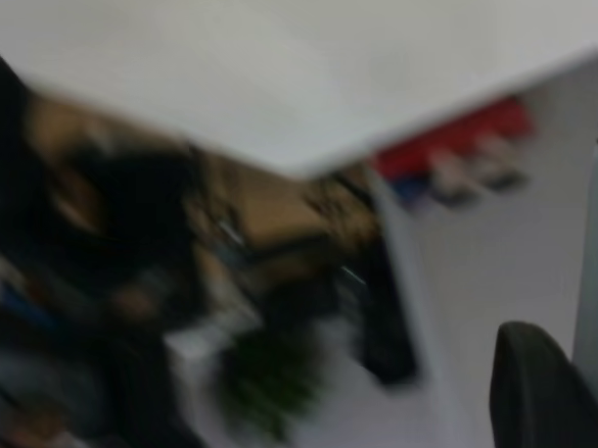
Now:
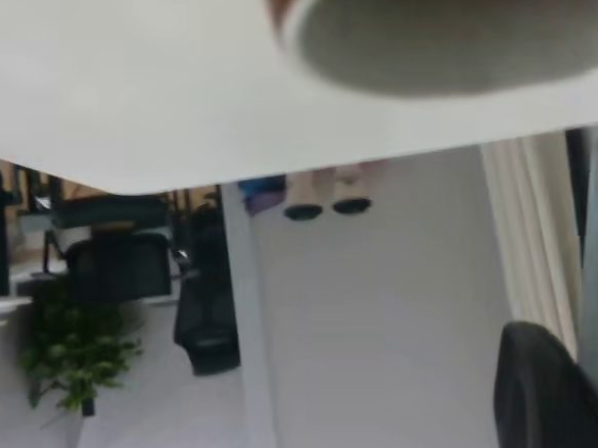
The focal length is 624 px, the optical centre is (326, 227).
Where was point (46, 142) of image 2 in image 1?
[229, 122]
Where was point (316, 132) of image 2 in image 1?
[425, 67]
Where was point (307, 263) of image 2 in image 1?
[474, 249]
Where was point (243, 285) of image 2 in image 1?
[419, 282]
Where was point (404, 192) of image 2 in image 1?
[554, 157]
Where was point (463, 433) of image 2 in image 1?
out of view
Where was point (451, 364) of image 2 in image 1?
out of view
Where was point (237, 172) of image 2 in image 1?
[373, 128]
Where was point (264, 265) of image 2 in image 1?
[433, 260]
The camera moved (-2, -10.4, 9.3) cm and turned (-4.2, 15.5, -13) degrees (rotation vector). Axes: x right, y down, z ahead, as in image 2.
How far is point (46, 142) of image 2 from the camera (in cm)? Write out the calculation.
Match in image 1: (229, 122)
Lens distortion: small
With the camera's turn undone = (229, 122) rotated by (4.2, -15.5, 13) degrees = (77, 23)
Shift in y = 23 − 142 = -119 px
Pixels from centre = 23 − 227 = -204 px
Depth = (focal length × move down − pixels from centre × move ahead) / shift = (624 × (-10.4) − (-204) × 9.3) / (-119) = (-6489.6 − (-1897.2)) / (-119) = -4592.4 / (-119) = 38.6 cm
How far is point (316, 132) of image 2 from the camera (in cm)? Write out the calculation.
Match in image 1: (425, 67)
Lens distortion: small
With the camera's turn undone = (425, 67) rotated by (4.2, -15.5, 13) degrees = (296, 28)
Shift in y = 28 − 132 = -104 px
Pixels from centre = 28 − 227 = -199 px
Depth = (focal length × move down − pixels from centre × move ahead) / shift = (624 × (-10.4) − (-199) × 9.3) / (-104) = (-6489.6 − (-1850.7)) / (-104) = -4638.9 / (-104) = 44.6 cm
